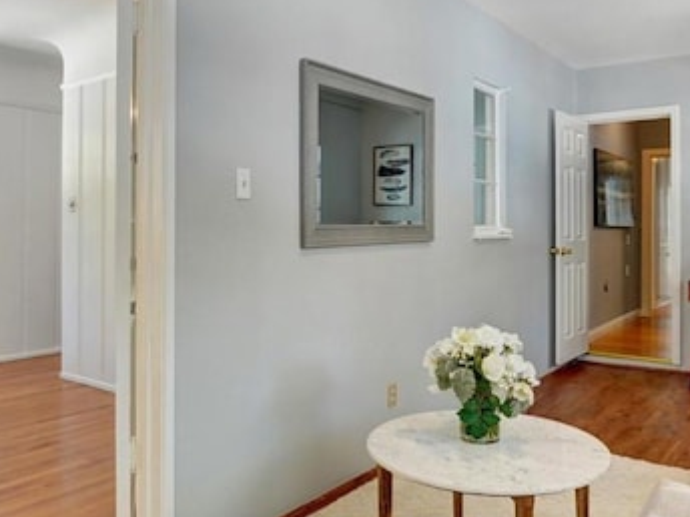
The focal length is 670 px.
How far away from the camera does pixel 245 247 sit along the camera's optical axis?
2361 millimetres

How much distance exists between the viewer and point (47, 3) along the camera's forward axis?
13.0ft

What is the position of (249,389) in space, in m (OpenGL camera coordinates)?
(-0.34, -0.46, -2.40)

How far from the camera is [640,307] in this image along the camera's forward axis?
8195 mm

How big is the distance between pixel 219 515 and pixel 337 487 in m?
0.67

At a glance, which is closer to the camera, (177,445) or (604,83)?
(177,445)

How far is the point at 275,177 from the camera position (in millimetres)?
2476

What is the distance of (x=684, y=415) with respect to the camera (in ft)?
13.0

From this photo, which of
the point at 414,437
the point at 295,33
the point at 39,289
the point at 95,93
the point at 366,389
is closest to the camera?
the point at 414,437

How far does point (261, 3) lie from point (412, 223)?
1.37 meters

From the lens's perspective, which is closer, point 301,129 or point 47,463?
point 301,129

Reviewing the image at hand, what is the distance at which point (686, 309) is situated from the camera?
509cm

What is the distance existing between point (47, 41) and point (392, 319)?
3.53m

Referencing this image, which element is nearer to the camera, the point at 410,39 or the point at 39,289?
the point at 410,39

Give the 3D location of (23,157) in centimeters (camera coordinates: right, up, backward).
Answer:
(-268, 85, -553)

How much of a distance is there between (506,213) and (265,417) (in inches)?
95.6

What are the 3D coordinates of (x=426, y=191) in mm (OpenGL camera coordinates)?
(416, 347, -3377)

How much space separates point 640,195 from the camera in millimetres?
8084

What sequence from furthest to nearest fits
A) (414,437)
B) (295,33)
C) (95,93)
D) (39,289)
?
(39,289) > (95,93) > (295,33) > (414,437)

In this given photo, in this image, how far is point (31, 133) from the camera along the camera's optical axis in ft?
18.2

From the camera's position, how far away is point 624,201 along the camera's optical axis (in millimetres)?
7426

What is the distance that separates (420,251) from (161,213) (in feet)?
5.24

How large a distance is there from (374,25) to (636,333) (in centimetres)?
509
